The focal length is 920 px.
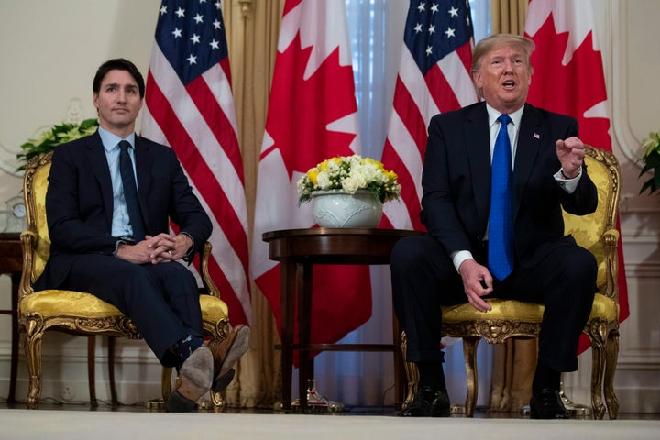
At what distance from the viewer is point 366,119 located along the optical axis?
210 inches

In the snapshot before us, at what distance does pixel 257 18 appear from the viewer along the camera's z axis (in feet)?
17.6

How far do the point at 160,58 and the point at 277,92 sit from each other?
67cm

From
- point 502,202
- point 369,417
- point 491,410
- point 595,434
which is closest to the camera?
point 595,434

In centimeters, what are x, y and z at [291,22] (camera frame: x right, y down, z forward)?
(-21, -109, 506)

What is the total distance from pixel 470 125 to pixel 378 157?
1727 millimetres

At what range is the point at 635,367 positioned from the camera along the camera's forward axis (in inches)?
197

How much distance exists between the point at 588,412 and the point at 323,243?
1.63 m

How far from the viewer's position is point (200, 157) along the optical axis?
499cm

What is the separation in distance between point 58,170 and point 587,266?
2.21 meters

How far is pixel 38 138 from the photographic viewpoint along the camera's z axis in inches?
203

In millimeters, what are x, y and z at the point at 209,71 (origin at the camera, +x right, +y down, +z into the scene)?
(-662, -813, 5039)

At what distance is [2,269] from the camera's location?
4.71 m

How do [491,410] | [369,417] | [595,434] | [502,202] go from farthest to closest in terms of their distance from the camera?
[491,410]
[502,202]
[369,417]
[595,434]

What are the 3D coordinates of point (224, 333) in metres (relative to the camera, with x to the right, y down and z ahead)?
(-0.43, 0.46, 3.77)

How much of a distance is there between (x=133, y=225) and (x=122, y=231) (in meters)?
0.06

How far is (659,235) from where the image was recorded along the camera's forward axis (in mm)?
5051

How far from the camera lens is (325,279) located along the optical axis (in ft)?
16.1

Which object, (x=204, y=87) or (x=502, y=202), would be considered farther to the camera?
(x=204, y=87)

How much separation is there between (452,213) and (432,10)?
1924 millimetres

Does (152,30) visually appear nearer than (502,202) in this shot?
No

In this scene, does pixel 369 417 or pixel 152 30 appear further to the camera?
pixel 152 30

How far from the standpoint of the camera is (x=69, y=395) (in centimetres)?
531
